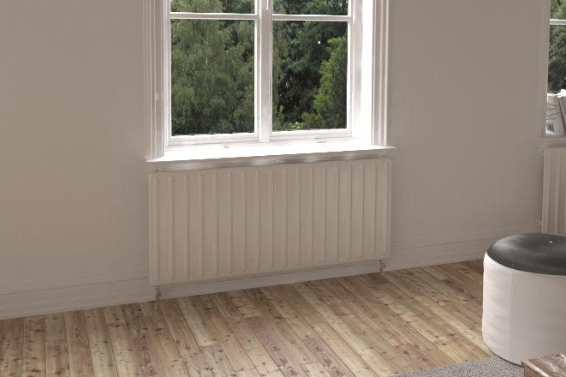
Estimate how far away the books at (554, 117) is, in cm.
444.4
